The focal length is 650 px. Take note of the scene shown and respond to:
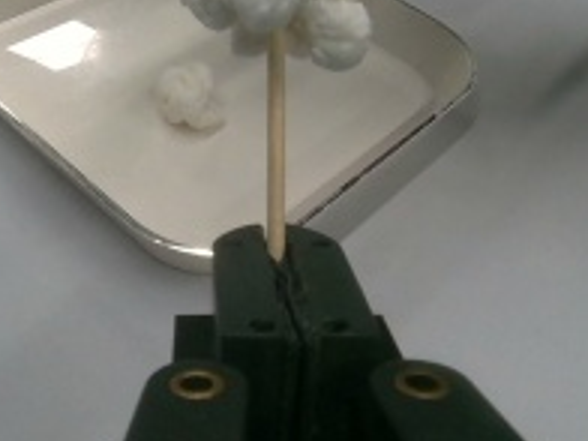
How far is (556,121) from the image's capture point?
0.852ft

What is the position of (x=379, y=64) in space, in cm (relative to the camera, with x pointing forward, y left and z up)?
(25.8, -3.1, 6.0)

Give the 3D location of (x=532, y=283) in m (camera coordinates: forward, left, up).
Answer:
(0.205, -0.070, -0.019)

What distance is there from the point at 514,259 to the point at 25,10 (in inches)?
7.58

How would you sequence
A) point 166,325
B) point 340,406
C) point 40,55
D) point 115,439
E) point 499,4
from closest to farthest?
1. point 340,406
2. point 115,439
3. point 166,325
4. point 40,55
5. point 499,4

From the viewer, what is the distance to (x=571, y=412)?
178 millimetres

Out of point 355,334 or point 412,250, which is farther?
point 412,250

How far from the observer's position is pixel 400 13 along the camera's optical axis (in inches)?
10.19

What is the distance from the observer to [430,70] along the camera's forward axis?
25.5cm

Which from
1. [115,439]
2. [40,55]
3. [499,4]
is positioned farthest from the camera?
[499,4]

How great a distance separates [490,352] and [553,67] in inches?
5.84

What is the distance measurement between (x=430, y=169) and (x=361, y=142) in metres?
0.025

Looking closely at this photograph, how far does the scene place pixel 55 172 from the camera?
19.4 centimetres

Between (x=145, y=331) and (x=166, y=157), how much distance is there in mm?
62

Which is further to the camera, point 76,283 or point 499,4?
point 499,4

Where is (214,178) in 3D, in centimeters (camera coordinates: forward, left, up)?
(20.3, 2.5, 1.3)

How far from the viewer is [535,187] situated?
0.233 meters

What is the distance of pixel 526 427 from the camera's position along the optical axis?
17.2cm

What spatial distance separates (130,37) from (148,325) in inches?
4.83

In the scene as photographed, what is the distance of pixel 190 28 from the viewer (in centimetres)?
25.1

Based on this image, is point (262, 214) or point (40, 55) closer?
point (262, 214)

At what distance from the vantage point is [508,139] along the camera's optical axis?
24.7cm
